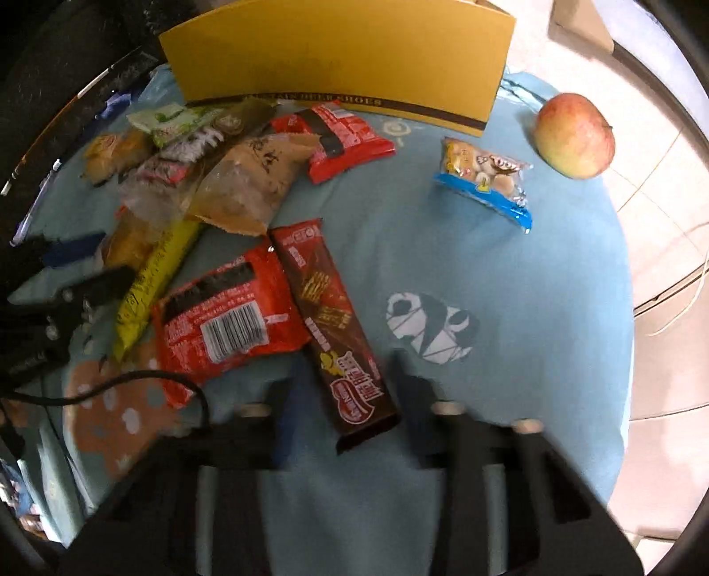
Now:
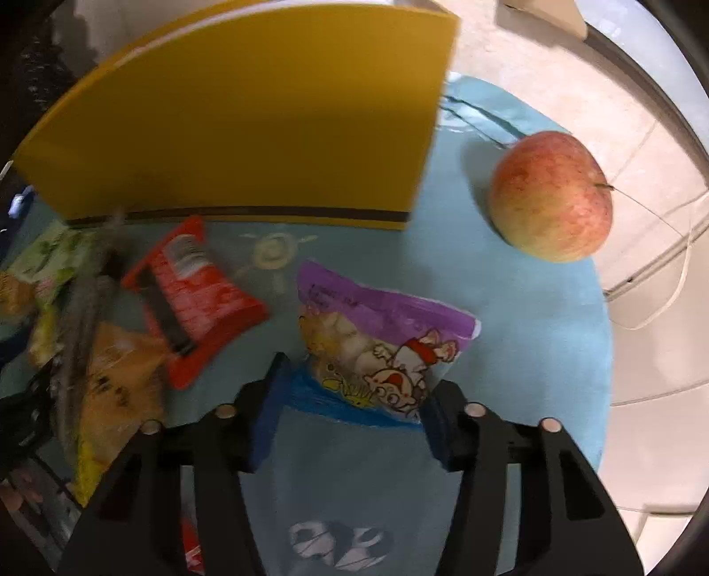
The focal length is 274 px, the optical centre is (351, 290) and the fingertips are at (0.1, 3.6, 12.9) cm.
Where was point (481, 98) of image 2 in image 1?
[533, 86]
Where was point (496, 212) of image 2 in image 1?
[538, 137]
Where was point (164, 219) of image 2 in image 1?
[303, 101]
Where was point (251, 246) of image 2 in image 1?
[379, 123]
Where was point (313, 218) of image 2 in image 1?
[421, 116]
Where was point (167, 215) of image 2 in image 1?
[307, 98]
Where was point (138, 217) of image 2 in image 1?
[276, 96]
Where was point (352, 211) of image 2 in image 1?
[450, 115]
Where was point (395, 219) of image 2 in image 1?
[476, 127]
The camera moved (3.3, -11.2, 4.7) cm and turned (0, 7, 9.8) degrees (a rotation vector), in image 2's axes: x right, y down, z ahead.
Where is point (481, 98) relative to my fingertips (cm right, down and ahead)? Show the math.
In image 1: (533, 86)
Lens distortion: too large to triangulate
Depth ≈ 19.3 cm
Right of the camera ≈ 12.5 cm
Down from the camera ≈ -18.5 cm
From the fingertips = (right, down, depth) − fingertips = (12.5, -18.5, 19.3) − (0.1, 3.6, 12.9) = (12.4, -22.1, 6.4) cm
Between the fingers? no
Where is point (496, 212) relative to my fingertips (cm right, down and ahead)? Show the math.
In image 1: (538, 137)
Lens distortion: too large to triangulate
Depth ≈ 13.8 cm
Right of the camera ≈ 8.5 cm
Down from the camera ≈ -4.5 cm
From the fingertips = (right, down, depth) − fingertips = (8.5, -4.5, 13.8) − (0.1, 3.6, 12.9) = (8.4, -8.1, 0.9) cm
Between the fingers? no
